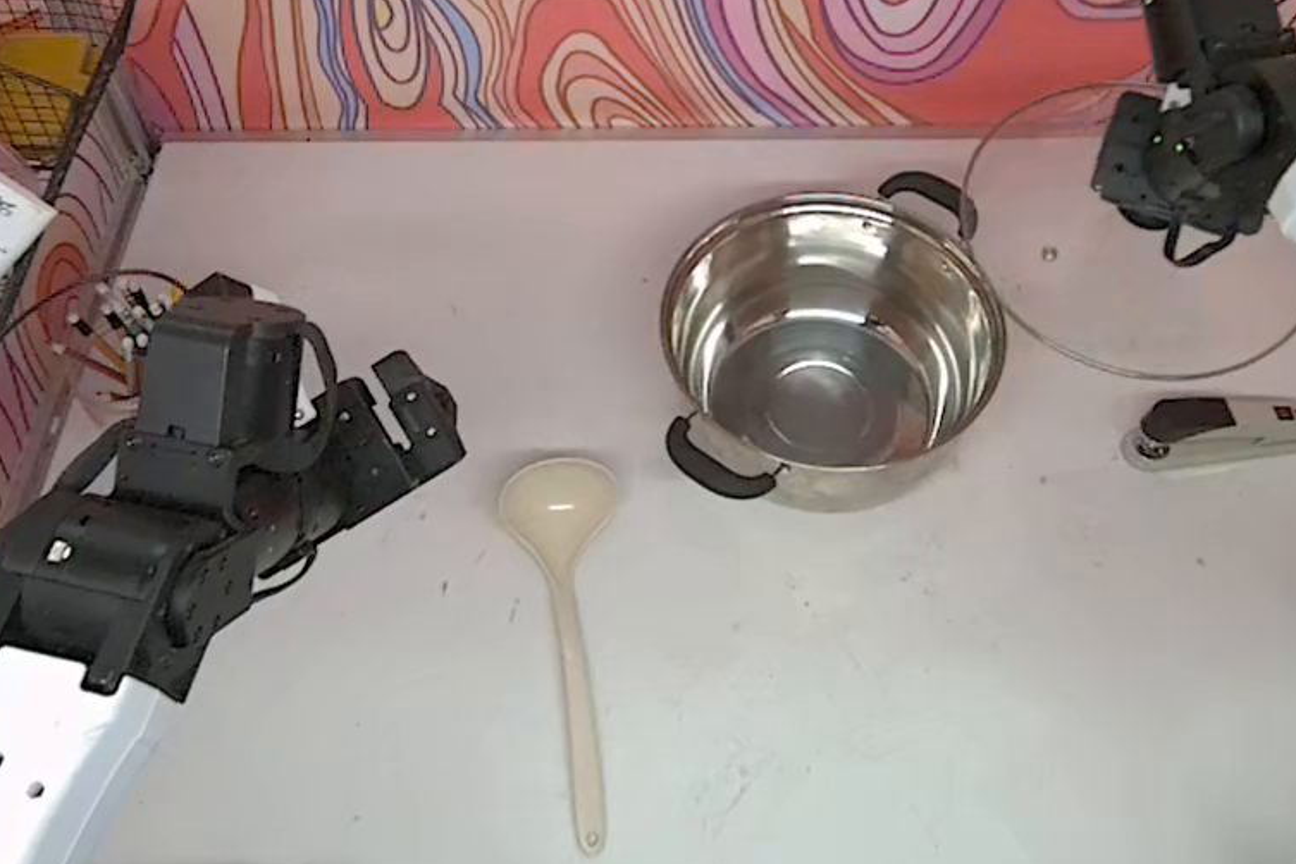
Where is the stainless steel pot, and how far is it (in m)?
(828, 350), 1.068 m
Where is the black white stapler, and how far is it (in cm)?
(1172, 432), 96.9 cm
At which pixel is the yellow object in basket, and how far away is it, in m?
(35, 78), 0.791 m
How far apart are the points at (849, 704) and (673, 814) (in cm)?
14.3
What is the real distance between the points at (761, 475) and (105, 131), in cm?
75.0
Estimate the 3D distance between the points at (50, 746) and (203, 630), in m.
0.07
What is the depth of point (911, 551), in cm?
95.0
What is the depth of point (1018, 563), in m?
0.94
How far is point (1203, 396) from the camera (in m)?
0.97
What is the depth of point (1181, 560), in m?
0.95
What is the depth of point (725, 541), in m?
0.95
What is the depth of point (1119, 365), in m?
0.82
